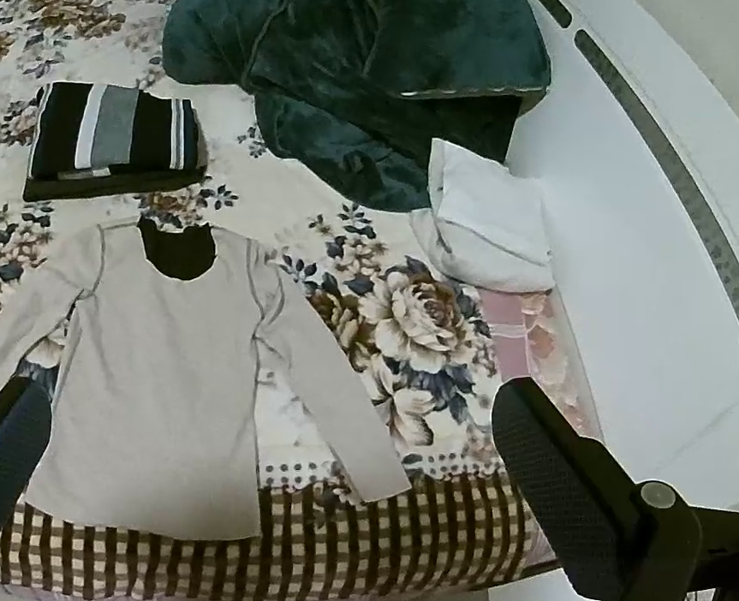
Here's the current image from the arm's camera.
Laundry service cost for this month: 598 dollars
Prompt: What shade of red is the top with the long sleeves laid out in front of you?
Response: It's not red; it's light beige-grey.

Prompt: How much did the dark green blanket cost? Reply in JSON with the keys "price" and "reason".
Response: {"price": null, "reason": "The photo doesn't show what the blanket cost."}

Prompt: Range to the spot at pixel (622, 351)? In cm, please.
Response: 71.5cm

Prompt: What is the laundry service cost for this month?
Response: The laundry service costs 598 dollars this month.

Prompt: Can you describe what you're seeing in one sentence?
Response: A light long-sleeved top is spread out on a floral bed cover, with folded striped fabric, a dark green blanket and a white cloth nearby, and two dark gripper jaws at the edges.

